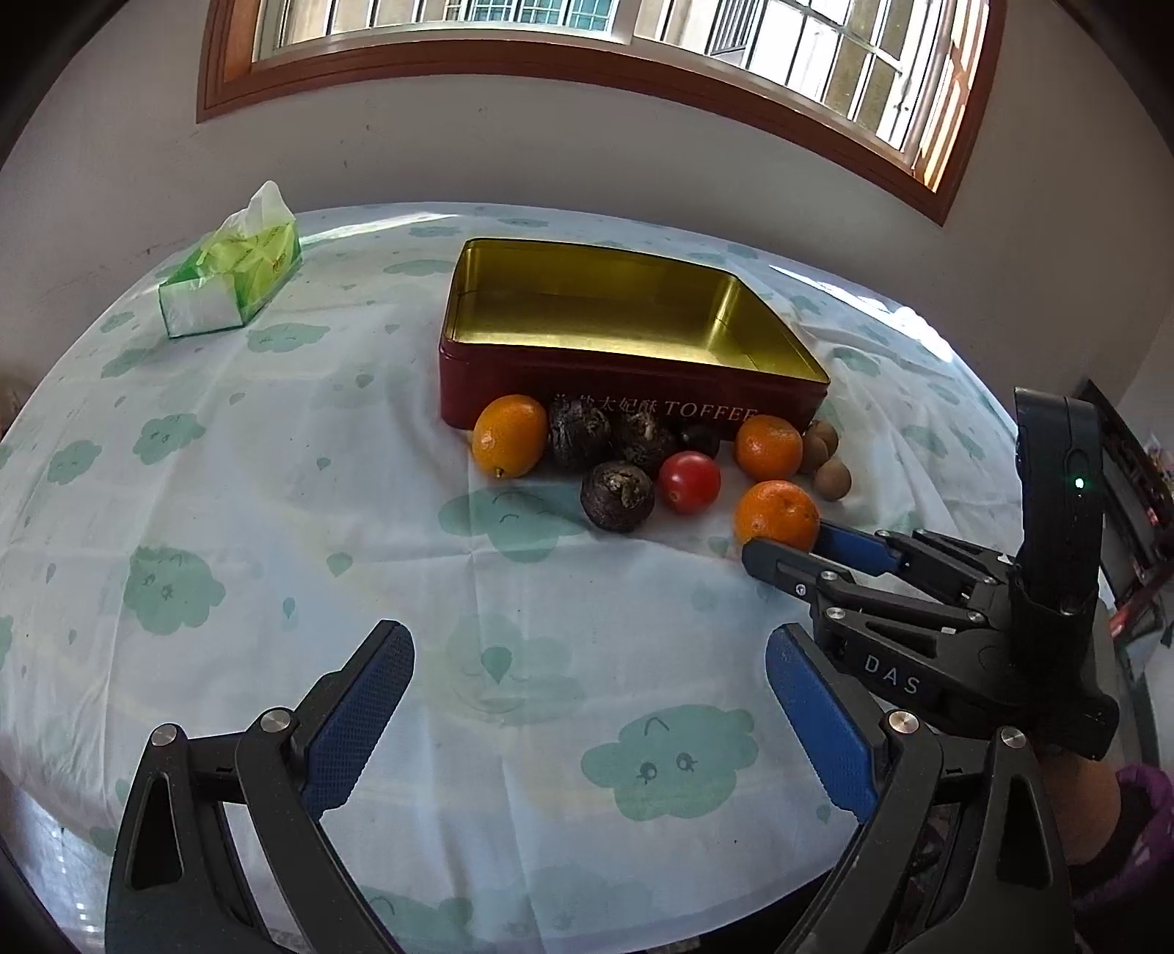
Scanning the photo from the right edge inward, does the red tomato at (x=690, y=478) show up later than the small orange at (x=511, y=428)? no
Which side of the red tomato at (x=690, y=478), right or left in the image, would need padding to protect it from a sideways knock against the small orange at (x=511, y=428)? left
